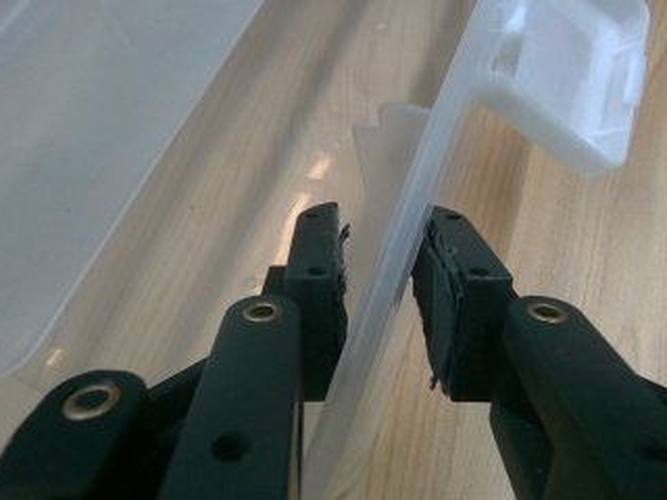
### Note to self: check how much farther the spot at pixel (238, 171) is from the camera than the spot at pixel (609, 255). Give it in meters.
0.046 metres

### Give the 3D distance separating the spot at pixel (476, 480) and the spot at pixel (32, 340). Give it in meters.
0.188 metres

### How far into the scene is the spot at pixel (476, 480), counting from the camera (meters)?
0.148 metres

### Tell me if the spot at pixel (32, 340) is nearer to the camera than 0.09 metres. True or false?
false

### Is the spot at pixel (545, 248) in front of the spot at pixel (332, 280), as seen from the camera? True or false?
false

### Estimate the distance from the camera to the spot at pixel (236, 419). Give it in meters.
0.055 metres

